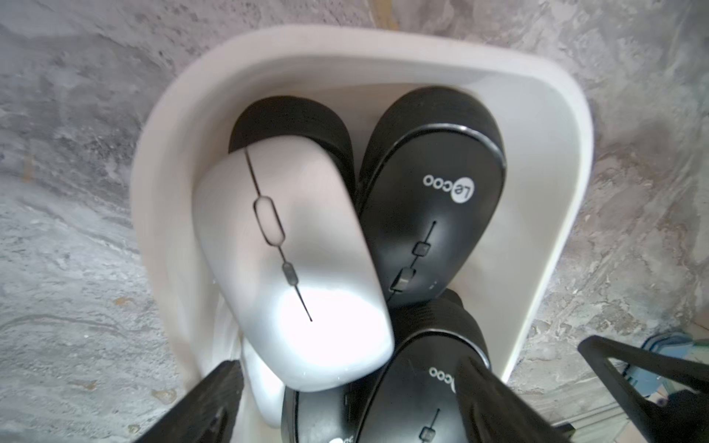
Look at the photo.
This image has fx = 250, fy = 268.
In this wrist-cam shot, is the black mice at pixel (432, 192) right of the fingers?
Yes
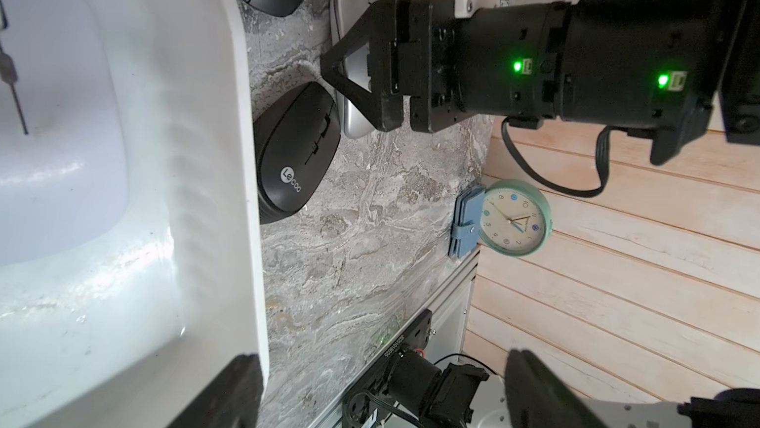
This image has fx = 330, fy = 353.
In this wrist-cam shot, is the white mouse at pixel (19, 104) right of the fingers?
No
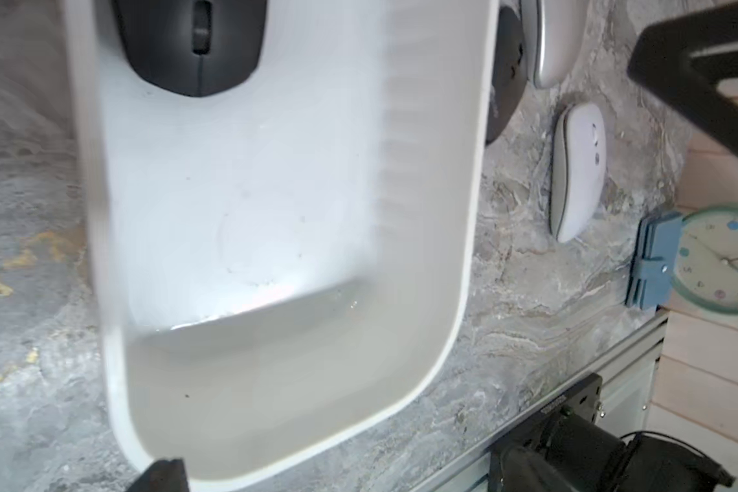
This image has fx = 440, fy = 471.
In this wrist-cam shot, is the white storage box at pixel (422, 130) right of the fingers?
Yes
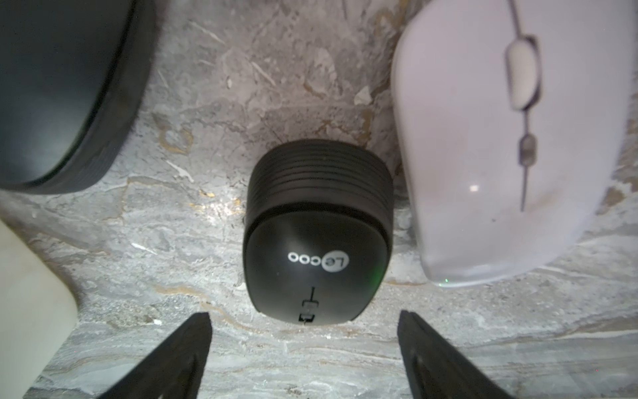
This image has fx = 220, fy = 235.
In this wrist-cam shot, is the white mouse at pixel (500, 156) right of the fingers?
Yes
